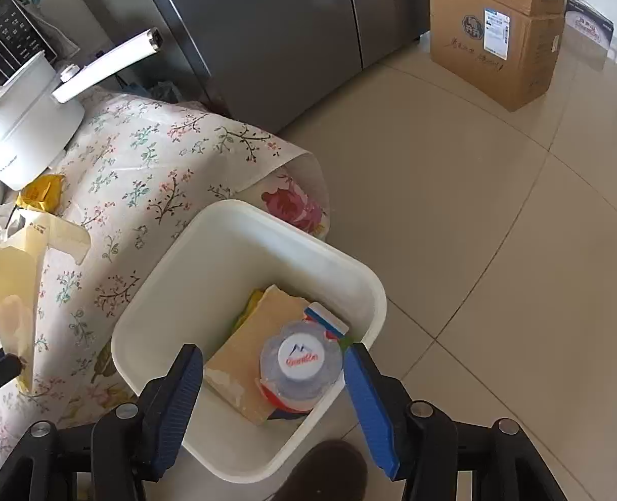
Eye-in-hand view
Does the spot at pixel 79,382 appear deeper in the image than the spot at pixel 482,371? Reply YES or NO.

NO

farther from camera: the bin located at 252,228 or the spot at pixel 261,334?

the spot at pixel 261,334

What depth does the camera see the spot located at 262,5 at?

43.9 cm

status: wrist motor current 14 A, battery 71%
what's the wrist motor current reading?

14 A

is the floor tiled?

Yes, it's tiled

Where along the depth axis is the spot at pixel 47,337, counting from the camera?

23.4 cm

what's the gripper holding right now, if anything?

The gripper isn't holding anything; its jaws are apart.

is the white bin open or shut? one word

Open

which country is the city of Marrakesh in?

Morocco

